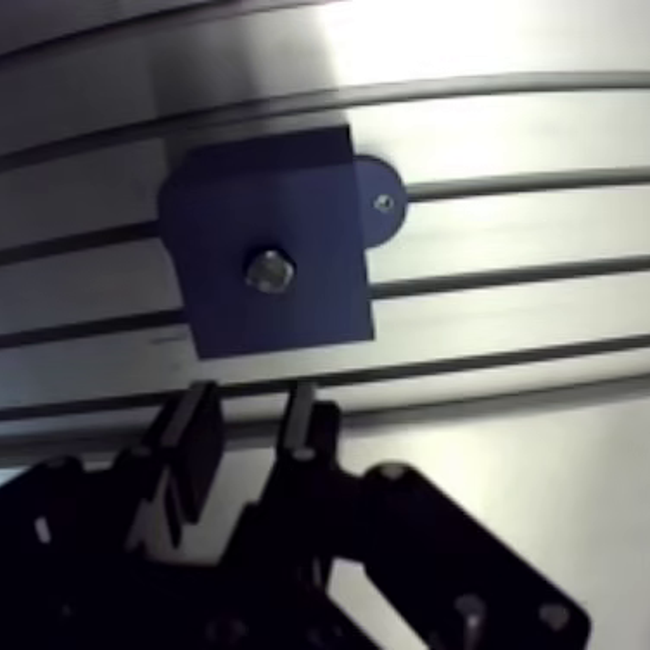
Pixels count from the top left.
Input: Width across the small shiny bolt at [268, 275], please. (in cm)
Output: 1.7 centimetres
